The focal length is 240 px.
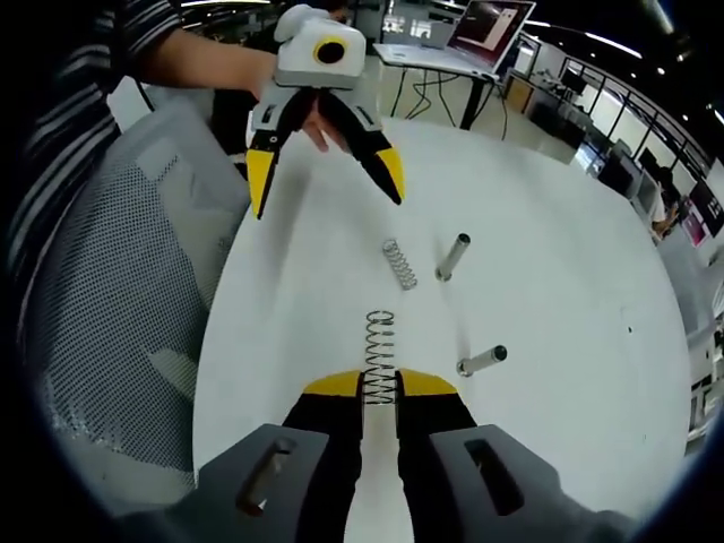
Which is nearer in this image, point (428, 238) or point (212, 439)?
point (212, 439)

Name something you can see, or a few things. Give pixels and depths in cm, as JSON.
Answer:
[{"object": "thin coiled steel spring", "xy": [380, 338], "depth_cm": 19.6}]

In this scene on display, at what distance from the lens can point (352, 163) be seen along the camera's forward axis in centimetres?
33.6

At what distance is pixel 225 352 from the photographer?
0.17m

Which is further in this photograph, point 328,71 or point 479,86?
point 479,86

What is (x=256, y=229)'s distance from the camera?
9.94 inches

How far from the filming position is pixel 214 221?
0.23m

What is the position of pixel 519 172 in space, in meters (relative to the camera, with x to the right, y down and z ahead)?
(0.300, -0.193, 0.390)

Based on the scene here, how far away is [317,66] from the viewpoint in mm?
144

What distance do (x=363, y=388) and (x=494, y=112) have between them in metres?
4.38

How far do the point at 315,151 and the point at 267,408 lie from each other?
363 millimetres

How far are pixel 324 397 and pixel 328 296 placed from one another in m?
0.14

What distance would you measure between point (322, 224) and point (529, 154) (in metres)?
0.55

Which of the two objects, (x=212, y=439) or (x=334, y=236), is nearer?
(x=212, y=439)

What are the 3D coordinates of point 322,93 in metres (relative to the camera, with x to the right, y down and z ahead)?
(-0.044, -0.161, 0.176)

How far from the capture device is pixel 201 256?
0.711 feet

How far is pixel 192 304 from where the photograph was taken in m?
0.20

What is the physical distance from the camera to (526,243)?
27.7cm
